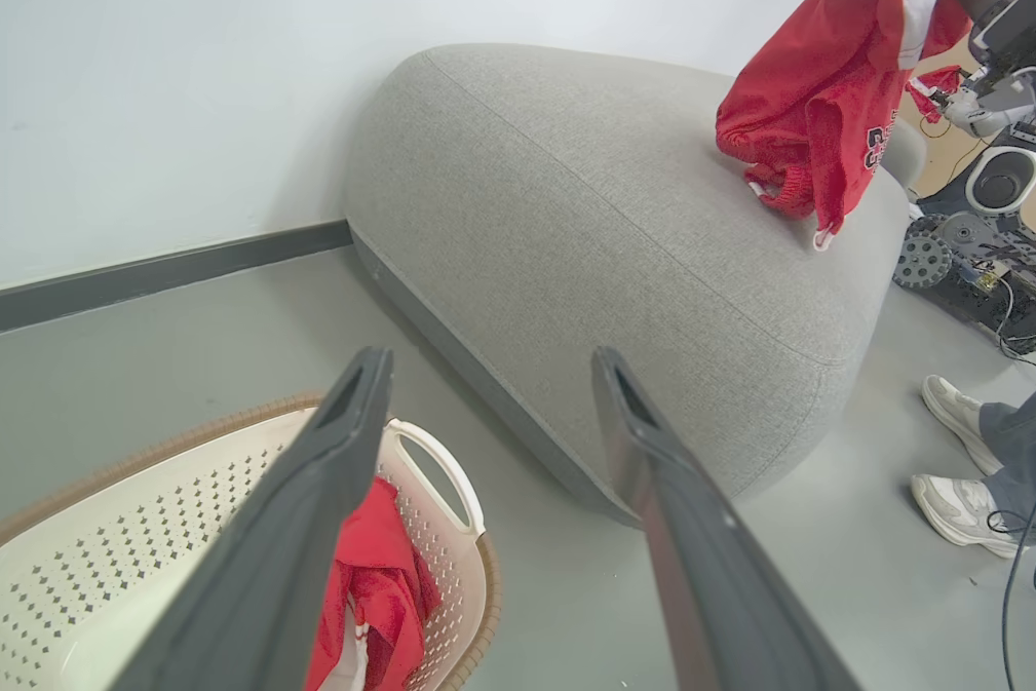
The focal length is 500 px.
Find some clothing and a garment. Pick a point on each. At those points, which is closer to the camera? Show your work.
Clothing: at (382, 574), depth ~ 36.3 cm
Garment: at (806, 112), depth ~ 41.4 cm
Depths: 36.3 < 41.4
Closer to the camera: clothing
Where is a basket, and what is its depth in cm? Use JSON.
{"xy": [48, 600], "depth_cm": 30.9}
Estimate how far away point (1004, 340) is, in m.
1.90
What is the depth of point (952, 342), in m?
1.69
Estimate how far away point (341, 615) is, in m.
0.35
